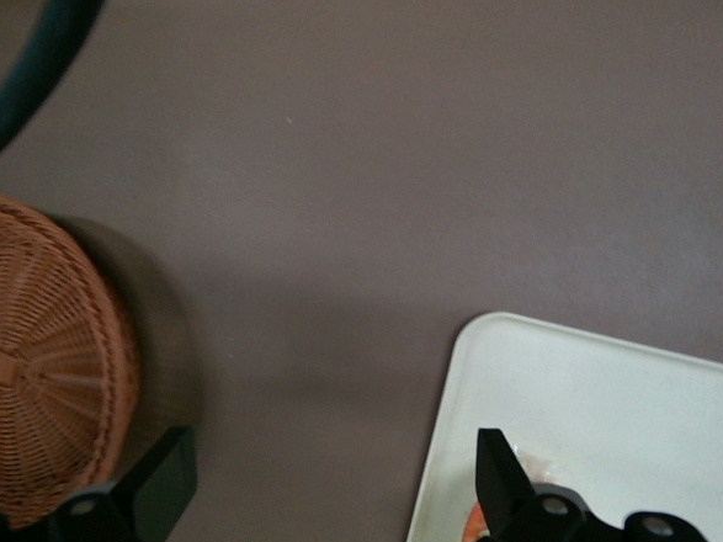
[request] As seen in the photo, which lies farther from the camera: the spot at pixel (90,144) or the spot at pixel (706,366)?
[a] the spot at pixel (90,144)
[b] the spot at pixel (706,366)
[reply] a
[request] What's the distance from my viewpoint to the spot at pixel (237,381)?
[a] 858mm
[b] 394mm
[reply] b
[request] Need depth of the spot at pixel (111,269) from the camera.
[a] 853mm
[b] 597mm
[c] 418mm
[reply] c
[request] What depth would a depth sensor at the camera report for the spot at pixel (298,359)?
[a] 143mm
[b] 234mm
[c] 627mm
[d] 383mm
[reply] d
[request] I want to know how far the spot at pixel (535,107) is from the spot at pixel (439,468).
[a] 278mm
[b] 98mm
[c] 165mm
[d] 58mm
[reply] a
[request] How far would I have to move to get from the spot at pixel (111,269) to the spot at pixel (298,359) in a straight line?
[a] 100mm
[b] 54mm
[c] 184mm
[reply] c
